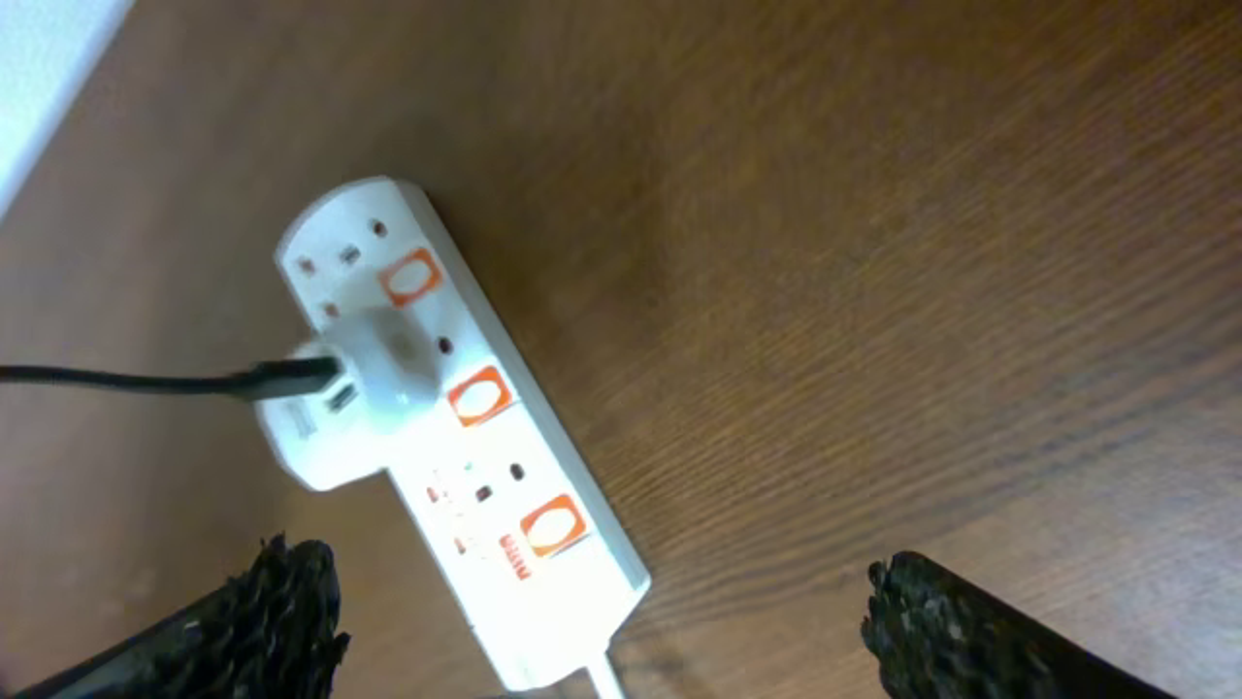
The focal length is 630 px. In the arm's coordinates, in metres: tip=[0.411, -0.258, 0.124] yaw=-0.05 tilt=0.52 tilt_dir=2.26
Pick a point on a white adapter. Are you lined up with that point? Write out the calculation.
White adapter: pixel (433, 414)
Spot straight below the gripper: (758, 430)
Offset right in the picture ≈ -0.116 m
Offset up in the picture ≈ 0.002 m
Picture right, in the arm's axes = (cos(yaw), sin(yaw)) = (cos(-0.05), sin(-0.05)) = (0.999, -0.050)
Picture up, in the arm's axes = (-sin(yaw), cos(yaw)) = (0.050, 0.999)
Move = offset right * picture right + offset up * picture up = -0.116 * (0.999, -0.050) + 0.002 * (0.050, 0.999) = (-0.116, 0.008) m
Goal = tip + move = (0.411, -0.258) + (-0.116, 0.008) = (0.295, -0.250) m
Distance to move = sqrt((-0.116)^2 + 0.008^2) = 0.116 m
Lined up (within 0.02 m)? 0.116 >= 0.02, so no
